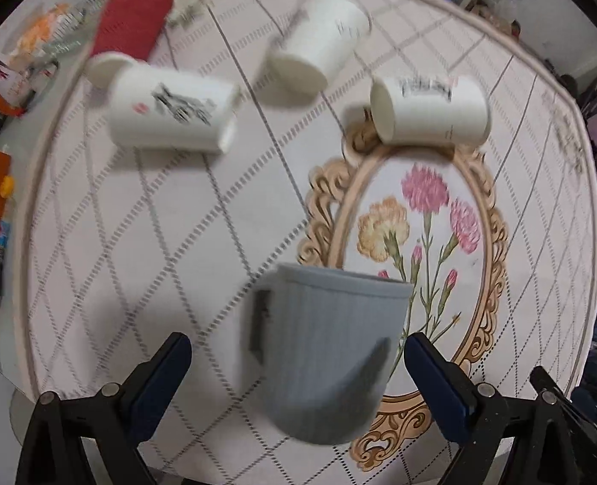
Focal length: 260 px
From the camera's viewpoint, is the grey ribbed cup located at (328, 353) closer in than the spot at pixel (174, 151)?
Yes
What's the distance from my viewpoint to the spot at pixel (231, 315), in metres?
About 0.19 m
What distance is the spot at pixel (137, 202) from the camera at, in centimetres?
About 19 cm
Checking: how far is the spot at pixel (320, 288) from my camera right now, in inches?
About 4 in
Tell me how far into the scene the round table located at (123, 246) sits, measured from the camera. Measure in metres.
About 0.18 m
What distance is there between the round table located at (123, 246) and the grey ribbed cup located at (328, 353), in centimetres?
About 18 cm
